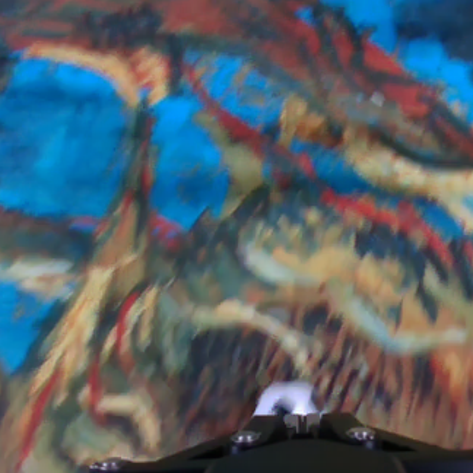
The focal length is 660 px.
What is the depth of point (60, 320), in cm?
33.6
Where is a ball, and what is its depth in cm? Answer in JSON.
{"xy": [282, 400], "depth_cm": 30.7}
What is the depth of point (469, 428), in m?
0.33
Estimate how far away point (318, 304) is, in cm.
33.2
